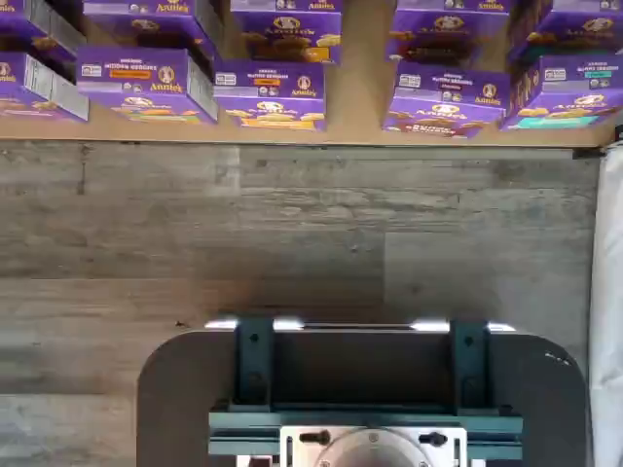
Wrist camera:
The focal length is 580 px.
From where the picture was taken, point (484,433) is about 598 mm away.
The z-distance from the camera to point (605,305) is 941 mm.
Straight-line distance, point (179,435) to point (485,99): 525 mm.
